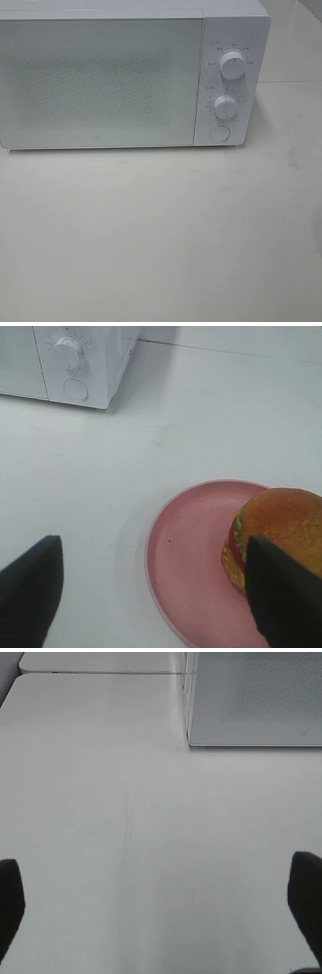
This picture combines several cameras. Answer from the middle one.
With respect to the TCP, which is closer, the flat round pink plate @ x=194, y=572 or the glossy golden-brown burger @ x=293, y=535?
Should be the glossy golden-brown burger.
